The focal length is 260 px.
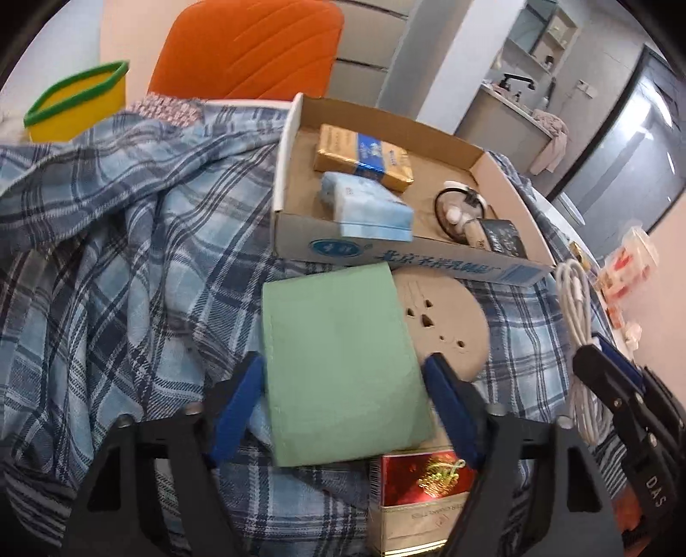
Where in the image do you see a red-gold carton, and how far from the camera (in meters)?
[425, 493], 0.082 meters

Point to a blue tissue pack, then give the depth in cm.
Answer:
[365, 206], 13.1 cm

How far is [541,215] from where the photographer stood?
0.244 meters

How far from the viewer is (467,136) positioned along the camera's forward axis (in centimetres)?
115.1

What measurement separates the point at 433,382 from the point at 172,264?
0.142 metres

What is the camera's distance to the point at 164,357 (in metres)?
0.106

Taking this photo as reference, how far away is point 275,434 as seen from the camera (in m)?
0.097

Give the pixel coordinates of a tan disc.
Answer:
[446,321]

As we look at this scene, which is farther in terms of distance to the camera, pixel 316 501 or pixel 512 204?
pixel 512 204

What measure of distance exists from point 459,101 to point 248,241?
50.57 inches

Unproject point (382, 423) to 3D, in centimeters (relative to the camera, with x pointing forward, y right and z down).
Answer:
(9.9, 1.7, 5.8)

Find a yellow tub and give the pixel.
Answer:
(77,107)

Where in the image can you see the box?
(292, 172)

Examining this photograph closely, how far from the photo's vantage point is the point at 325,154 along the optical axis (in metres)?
0.194

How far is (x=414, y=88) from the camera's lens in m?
0.977

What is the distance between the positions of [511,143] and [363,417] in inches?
65.87

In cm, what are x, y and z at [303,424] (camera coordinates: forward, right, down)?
(10.0, -1.6, 5.8)

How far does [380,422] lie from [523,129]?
1.674 meters

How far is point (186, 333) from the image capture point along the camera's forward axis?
109mm

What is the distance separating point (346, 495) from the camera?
93 millimetres

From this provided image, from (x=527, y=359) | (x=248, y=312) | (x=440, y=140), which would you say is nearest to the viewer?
(x=248, y=312)

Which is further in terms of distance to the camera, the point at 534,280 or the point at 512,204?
the point at 512,204

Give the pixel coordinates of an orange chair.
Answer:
(249, 47)
